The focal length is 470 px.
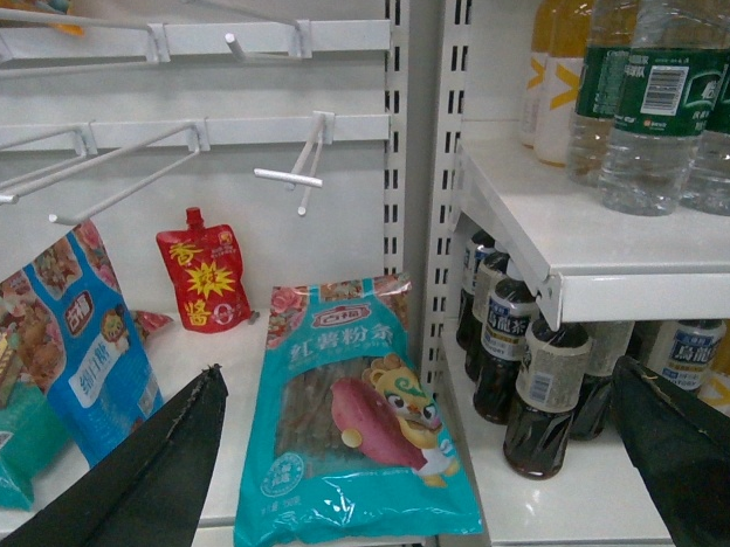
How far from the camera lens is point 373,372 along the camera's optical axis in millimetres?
499

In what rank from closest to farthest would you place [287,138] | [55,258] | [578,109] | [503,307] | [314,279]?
[55,258] → [578,109] → [503,307] → [287,138] → [314,279]

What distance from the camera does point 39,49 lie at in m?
0.50

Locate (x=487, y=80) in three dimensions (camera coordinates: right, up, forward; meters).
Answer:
(0.146, 0.233, 0.564)

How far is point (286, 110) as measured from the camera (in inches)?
22.31

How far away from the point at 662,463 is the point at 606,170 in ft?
1.12

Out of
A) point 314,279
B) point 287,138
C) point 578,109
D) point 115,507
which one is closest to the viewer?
point 115,507

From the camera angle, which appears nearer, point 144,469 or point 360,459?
point 144,469

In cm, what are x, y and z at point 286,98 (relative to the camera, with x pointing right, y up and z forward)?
(-9.4, 20.7, 56.0)

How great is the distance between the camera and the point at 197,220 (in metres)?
0.58

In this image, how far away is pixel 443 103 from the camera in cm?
58.2

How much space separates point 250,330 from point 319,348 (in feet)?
0.49

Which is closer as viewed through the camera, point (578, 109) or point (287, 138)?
point (578, 109)

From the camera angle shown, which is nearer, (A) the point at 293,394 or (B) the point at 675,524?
(B) the point at 675,524

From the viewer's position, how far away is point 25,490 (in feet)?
1.31

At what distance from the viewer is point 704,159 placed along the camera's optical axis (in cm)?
35.4

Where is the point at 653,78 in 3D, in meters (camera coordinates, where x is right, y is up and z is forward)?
(0.199, 0.135, 0.321)

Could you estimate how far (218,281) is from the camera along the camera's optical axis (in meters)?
0.63

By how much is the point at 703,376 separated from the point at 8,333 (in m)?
0.60

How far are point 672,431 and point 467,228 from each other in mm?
590

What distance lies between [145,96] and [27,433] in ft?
1.24

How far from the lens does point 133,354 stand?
45.7 cm

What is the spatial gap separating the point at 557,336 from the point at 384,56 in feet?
1.21
